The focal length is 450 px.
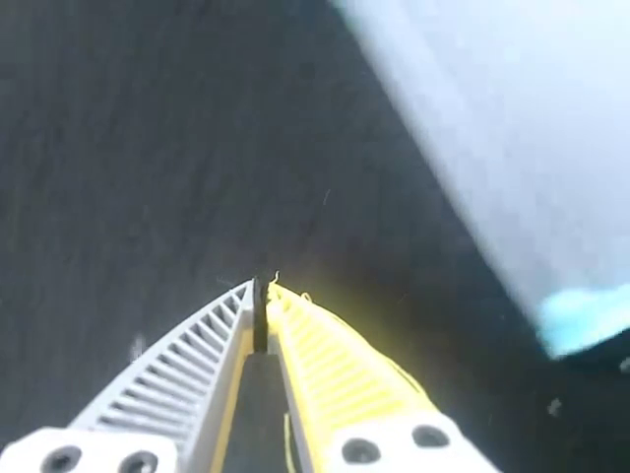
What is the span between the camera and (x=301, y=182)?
201 mm

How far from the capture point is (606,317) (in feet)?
0.515

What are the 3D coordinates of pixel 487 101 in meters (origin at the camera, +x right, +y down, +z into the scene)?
(0.082, -0.057, 0.200)

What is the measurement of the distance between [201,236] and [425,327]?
0.102 m

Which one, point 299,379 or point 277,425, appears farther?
point 277,425

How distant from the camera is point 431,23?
0.223m

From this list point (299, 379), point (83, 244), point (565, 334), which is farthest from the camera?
point (83, 244)

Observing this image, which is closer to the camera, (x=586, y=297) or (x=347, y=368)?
(x=347, y=368)

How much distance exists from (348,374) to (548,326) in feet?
0.335

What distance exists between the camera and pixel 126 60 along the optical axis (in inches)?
9.91

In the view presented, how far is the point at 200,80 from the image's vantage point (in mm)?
237

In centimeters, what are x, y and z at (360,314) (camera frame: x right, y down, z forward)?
(2.2, 3.3, 17.3)

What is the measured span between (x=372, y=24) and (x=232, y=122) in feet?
0.289

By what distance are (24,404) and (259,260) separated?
0.369ft

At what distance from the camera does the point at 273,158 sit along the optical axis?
20.9 centimetres

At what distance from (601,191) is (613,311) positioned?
0.048 m

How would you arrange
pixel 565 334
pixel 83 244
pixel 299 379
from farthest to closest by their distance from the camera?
1. pixel 83 244
2. pixel 565 334
3. pixel 299 379

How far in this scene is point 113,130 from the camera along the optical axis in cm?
23.3

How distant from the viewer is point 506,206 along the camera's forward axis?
18.0 centimetres

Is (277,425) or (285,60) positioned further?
(285,60)

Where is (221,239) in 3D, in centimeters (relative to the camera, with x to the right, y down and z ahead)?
(-3.6, 0.4, 19.7)

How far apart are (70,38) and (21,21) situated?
0.159 feet

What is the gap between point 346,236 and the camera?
0.615 feet
